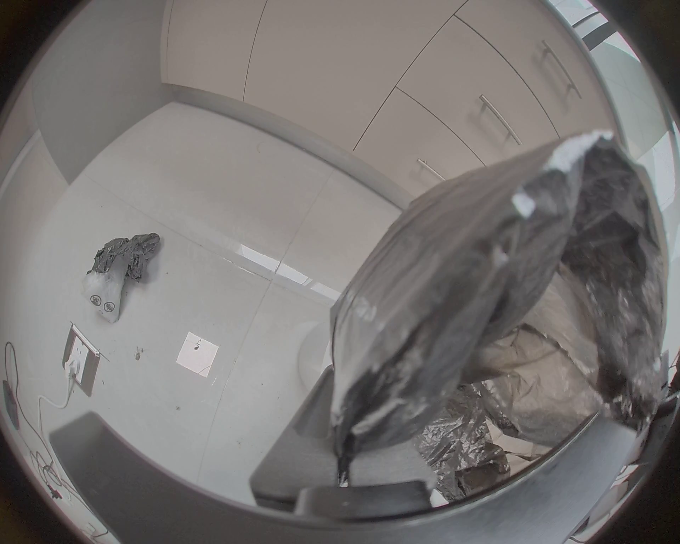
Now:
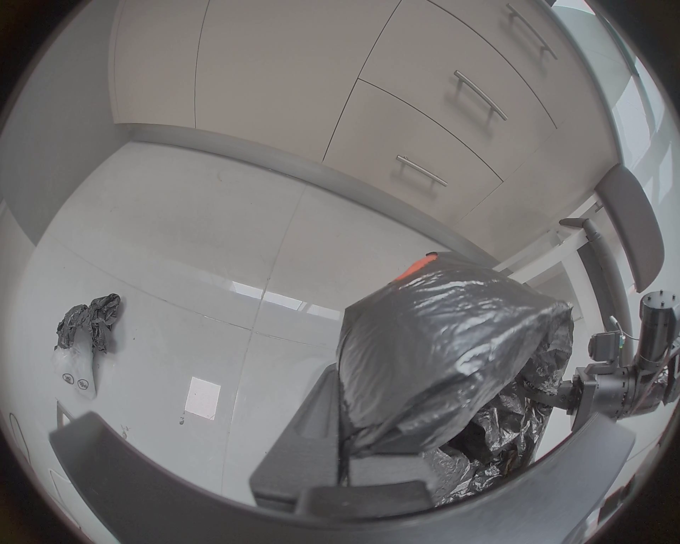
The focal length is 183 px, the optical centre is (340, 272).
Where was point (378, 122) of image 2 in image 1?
[406, 127]
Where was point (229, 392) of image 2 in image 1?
[242, 328]
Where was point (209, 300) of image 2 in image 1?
[239, 252]
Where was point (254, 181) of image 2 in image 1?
[288, 158]
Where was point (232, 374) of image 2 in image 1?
[247, 314]
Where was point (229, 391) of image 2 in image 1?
[242, 327]
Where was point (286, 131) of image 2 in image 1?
[325, 120]
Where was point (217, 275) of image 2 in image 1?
[248, 233]
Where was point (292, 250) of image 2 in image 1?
[313, 224]
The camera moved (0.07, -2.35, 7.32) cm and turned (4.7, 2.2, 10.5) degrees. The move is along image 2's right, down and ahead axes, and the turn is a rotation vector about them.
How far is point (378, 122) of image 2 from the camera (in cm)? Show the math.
Same point in image 1: (406, 127)
Lens distortion: too large to triangulate
Depth ≈ 32.5 cm
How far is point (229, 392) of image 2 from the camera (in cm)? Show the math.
Same point in image 1: (242, 328)
Lens distortion: too large to triangulate
Depth ≈ 23.7 cm
